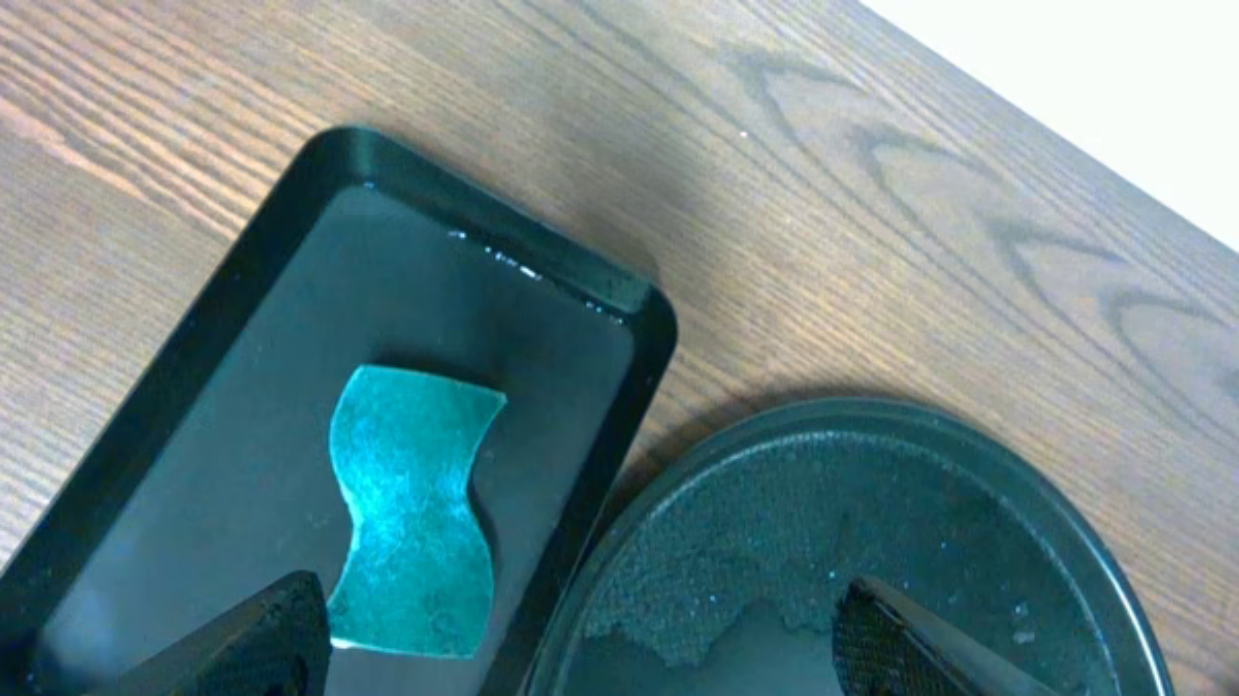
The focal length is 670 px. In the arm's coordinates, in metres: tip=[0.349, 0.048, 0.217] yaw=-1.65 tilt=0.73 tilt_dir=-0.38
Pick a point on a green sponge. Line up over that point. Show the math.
Green sponge: pixel (409, 599)
Where the gripper would land: (457, 559)
Gap right in the image ~ -0.019 m
Gap up in the image ~ -0.016 m
Image right, in the arm's axes = (cos(yaw), sin(yaw)) = (cos(-1.65), sin(-1.65)) = (-0.079, -0.997)
Image up, in the arm's axes = (-sin(yaw), cos(yaw)) = (0.997, -0.079)
Move = gap right * image right + gap up * image up = -0.019 * (-0.079, -0.997) + (-0.016) * (0.997, -0.079) = (-0.014, 0.020) m
Goal = tip + move = (0.349, 0.048) + (-0.014, 0.020) = (0.335, 0.068) m
Length of the move = sqrt((-0.014)**2 + 0.020**2) = 0.024 m
Already lined up (within 0.02 m)? 0.024 >= 0.02, so no
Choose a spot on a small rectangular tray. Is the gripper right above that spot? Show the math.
Small rectangular tray: pixel (387, 269)
Where the gripper would land: (457, 559)
Gap right in the image ~ -0.038 m
Gap up in the image ~ 0.135 m
Image right, in the arm's axes = (cos(yaw), sin(yaw)) = (cos(-1.65), sin(-1.65)) = (-0.079, -0.997)
Image up, in the arm's axes = (-sin(yaw), cos(yaw)) = (0.997, -0.079)
Move = gap right * image right + gap up * image up = -0.038 * (-0.079, -0.997) + 0.135 * (0.997, -0.079) = (0.138, 0.027) m
Goal = tip + move = (0.349, 0.048) + (0.138, 0.027) = (0.487, 0.075) m
Length of the move = sqrt(0.138**2 + 0.027**2) = 0.141 m
Lined up (within 0.02 m)? 0.141 >= 0.02, so no
